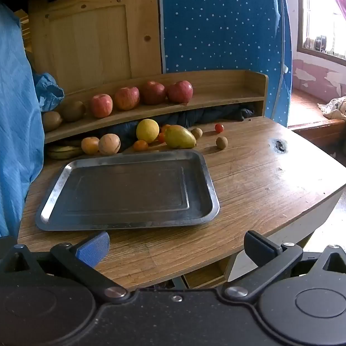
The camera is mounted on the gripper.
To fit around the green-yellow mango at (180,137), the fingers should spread 6.9 centimeters.
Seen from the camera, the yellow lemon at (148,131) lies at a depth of 47.2 centimeters.
